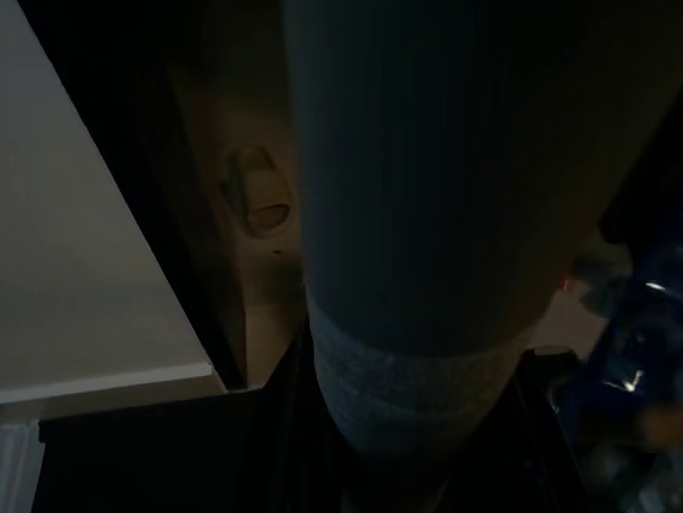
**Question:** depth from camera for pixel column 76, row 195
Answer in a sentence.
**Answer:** Pixel column 76, row 195 lies at roughly 17.1 in from the camera.

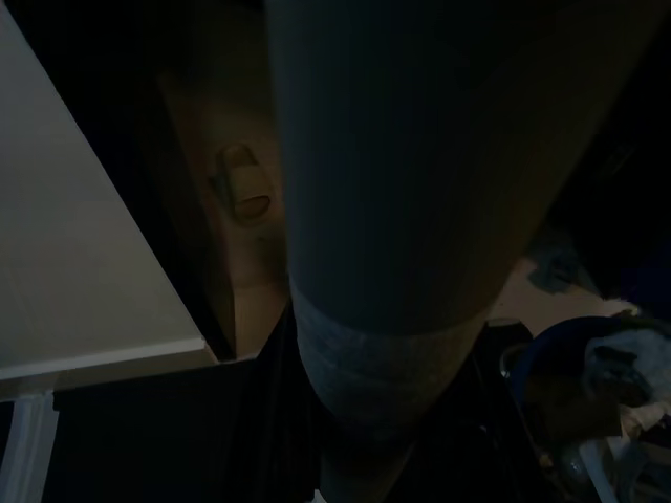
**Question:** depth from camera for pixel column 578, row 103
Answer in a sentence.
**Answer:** Pixel column 578, row 103 lies at roughly 1.9 in from the camera.

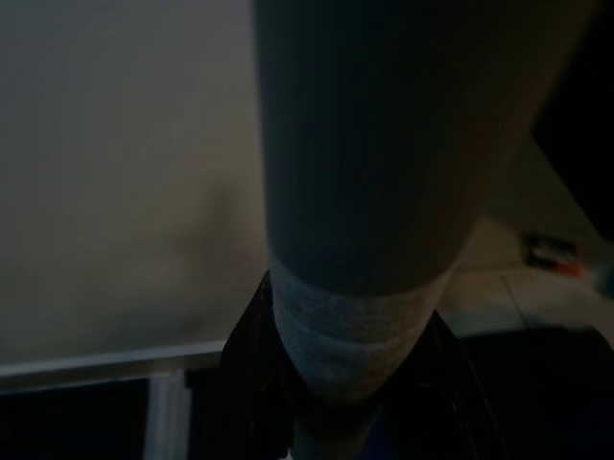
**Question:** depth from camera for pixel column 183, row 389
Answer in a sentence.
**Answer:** Pixel column 183, row 389 lies at roughly 29.3 in from the camera.

